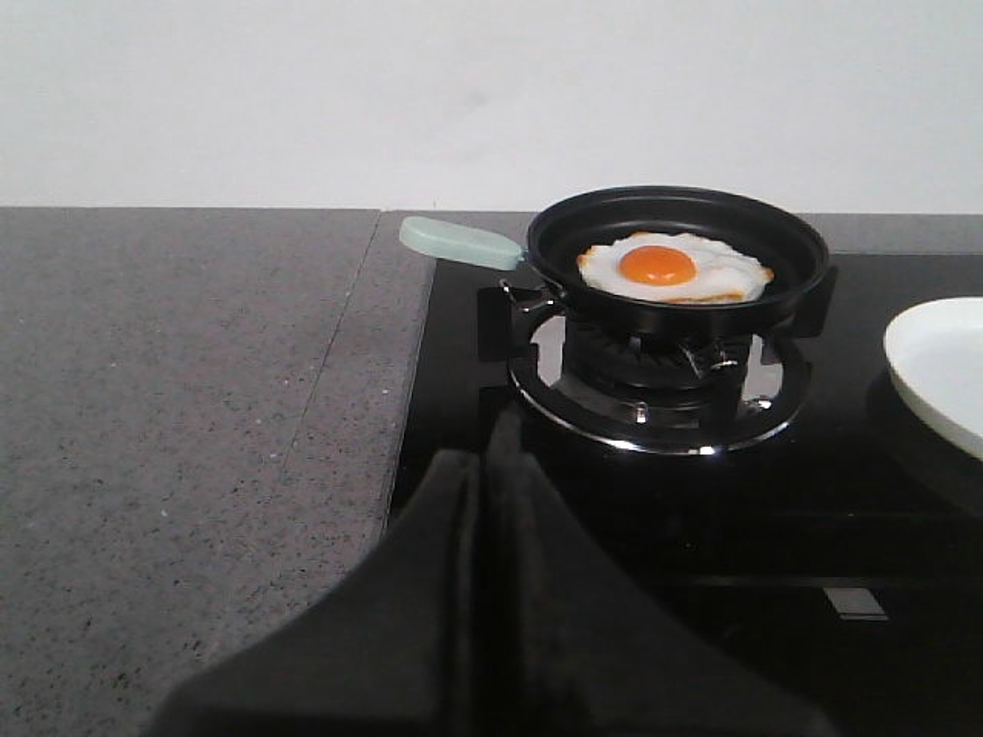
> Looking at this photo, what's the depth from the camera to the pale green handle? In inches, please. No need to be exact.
14
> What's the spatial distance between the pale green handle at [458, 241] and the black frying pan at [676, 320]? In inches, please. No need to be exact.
4
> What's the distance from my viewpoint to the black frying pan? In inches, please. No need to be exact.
14
